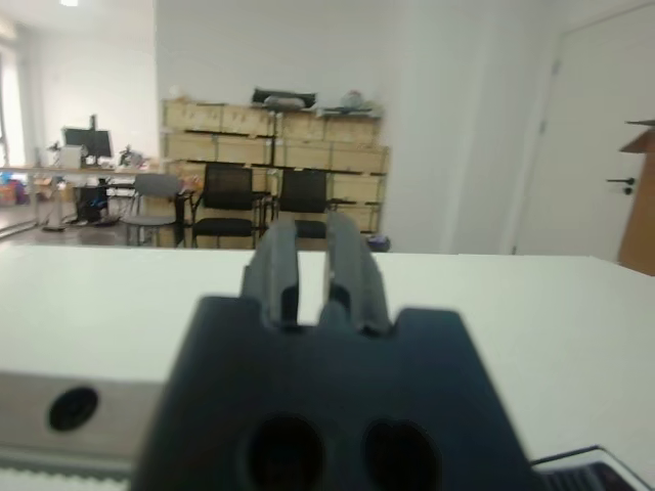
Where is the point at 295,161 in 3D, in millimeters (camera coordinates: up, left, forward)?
(828, 136, 2904)

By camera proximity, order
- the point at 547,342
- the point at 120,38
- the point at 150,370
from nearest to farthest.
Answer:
1. the point at 150,370
2. the point at 547,342
3. the point at 120,38

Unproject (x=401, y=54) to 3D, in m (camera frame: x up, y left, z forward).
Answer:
(1.688, -0.809, 2.641)

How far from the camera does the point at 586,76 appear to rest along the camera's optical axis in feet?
6.97

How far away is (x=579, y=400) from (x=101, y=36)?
197.48 inches

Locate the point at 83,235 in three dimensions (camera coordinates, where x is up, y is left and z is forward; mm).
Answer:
(128, 2567, 3420)

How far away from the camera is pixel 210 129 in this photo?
9.235 feet

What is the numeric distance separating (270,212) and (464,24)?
2306mm

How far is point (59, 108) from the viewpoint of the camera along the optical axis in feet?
12.14

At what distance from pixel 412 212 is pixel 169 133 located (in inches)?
94.04

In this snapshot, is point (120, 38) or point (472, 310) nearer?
point (472, 310)

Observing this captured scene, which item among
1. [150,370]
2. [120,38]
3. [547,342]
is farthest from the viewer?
[120,38]

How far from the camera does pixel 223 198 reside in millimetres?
2710

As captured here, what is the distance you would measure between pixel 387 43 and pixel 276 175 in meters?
1.66

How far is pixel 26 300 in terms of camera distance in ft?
1.32

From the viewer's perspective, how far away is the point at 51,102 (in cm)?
368.1

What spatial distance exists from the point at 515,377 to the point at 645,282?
0.60 m

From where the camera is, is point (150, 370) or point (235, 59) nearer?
point (150, 370)

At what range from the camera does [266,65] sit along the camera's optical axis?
2.95m

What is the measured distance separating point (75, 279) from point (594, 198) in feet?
9.39

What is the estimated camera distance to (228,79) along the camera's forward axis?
9.681 feet

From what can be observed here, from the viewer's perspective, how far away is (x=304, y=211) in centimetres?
287.8

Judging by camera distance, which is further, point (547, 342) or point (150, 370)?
point (547, 342)
